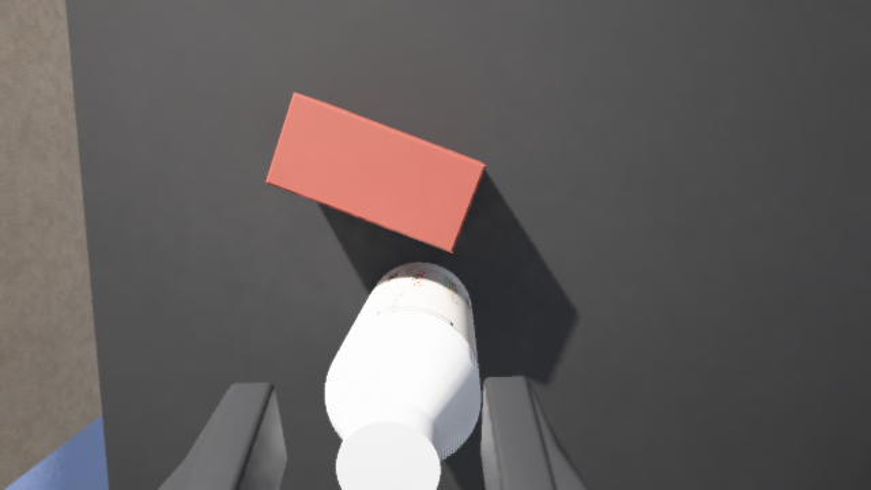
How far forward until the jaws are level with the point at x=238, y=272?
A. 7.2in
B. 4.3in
A. 7.2in
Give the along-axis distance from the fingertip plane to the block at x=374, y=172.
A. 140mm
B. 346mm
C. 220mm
A. 140mm
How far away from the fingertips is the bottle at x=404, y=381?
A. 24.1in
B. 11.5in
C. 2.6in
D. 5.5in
C. 2.6in
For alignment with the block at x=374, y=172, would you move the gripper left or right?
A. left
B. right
A. left
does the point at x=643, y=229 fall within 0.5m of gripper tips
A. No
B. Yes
B. Yes
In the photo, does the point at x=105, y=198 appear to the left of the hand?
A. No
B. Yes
B. Yes
